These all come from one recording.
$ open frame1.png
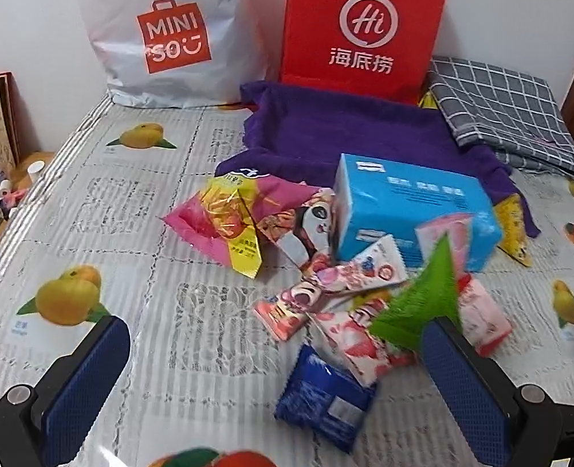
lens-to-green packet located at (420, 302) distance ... 22.2 centimeters.
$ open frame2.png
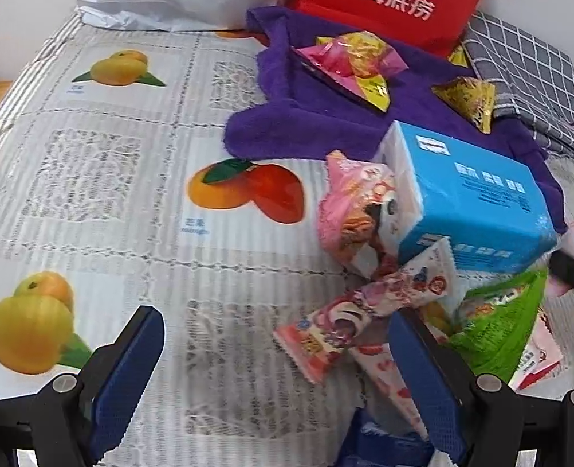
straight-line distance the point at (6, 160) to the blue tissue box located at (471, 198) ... 33.9 centimeters.
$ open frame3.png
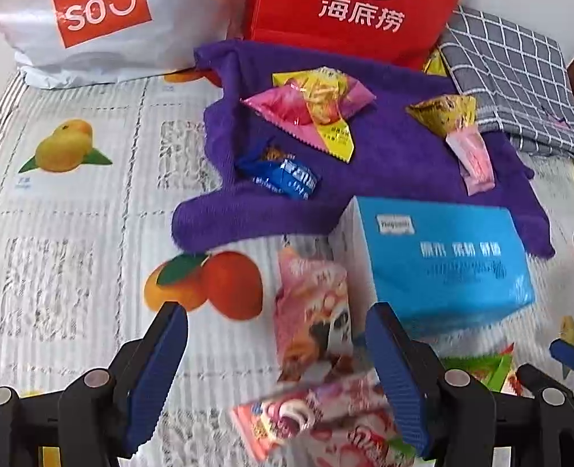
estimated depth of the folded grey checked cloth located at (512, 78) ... 41.2 centimeters.
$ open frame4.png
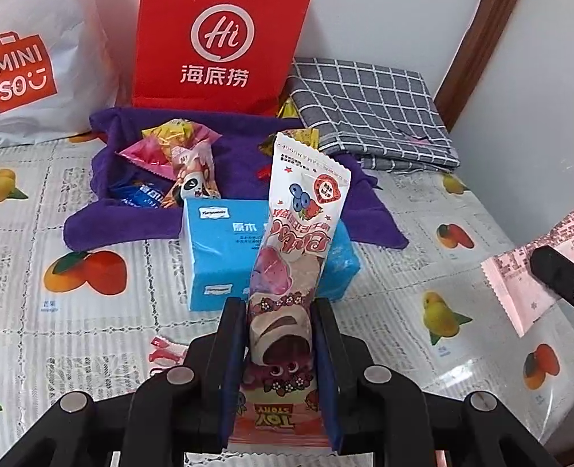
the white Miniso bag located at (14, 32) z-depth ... 25.7 centimeters.
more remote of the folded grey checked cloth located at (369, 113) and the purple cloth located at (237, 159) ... The folded grey checked cloth.
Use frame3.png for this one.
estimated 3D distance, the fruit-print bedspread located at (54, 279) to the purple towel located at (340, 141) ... 25.6 centimeters.
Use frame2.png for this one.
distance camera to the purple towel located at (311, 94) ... 31.8 centimeters.
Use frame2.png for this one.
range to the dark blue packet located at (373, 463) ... 14.8 centimeters.
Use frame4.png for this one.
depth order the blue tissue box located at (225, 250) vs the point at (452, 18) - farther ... The point at (452, 18).
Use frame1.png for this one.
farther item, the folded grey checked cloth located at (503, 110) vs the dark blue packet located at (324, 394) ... The folded grey checked cloth.
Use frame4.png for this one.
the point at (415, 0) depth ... 55.3 centimeters.
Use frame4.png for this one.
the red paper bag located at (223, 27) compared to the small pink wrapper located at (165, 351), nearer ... The small pink wrapper.
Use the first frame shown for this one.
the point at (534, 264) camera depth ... 33.7 centimeters.
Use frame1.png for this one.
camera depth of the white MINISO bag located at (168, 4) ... 35.9 centimeters.
